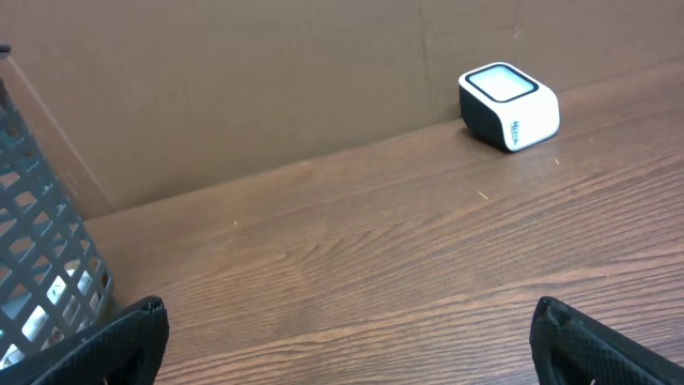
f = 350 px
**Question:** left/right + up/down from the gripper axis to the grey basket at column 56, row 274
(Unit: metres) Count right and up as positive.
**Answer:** (-0.246, -0.119)

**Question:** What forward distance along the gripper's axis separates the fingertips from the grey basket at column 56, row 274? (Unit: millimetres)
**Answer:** 161

